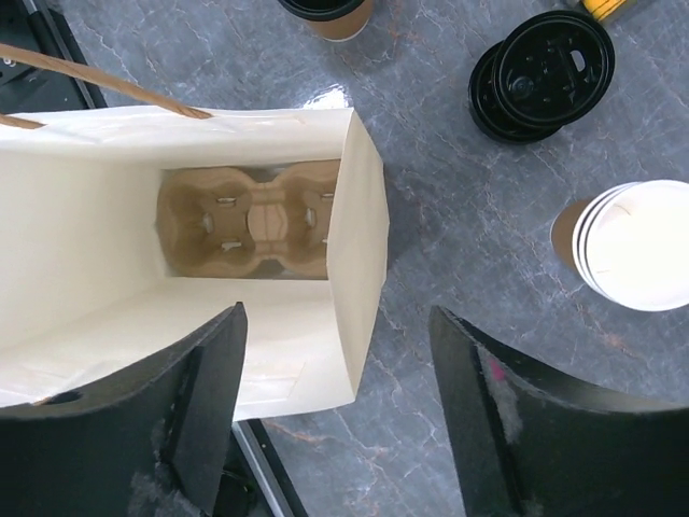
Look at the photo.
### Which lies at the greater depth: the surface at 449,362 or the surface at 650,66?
The surface at 650,66 is more distant.

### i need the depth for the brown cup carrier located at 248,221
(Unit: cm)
The depth is 39.1 cm.

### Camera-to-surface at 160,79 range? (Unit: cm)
It's 43.3 cm away.

